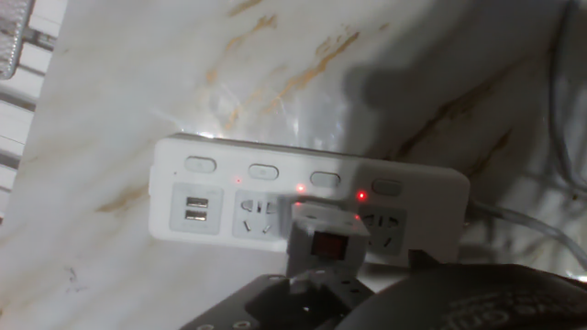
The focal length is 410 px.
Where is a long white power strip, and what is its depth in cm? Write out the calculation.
Location: (227, 186)
Opposite edges: (150, 184), (463, 219)
Apparent size = sqrt((463 - 150)**2 + (219 - 184)**2) = 315 px
Physical size ~ 21.4 cm
Distance from the camera = focal length * physical size / apparent size = 410 * 21.4 / 315 = 27.9 cm
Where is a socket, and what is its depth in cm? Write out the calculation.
Location: (255, 225)
Opposite edges: (255, 238), (259, 192)
Apparent size = sqrt((259 - 255)**2 + (238 - 192)**2) = 46 px
Physical size ~ 3.2 cm
Distance from the camera = focal length * physical size / apparent size = 410 * 3.2 / 46 = 28.5 cm
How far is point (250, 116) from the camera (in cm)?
30.3
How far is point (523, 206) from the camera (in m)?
0.319
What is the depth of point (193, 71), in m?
0.297
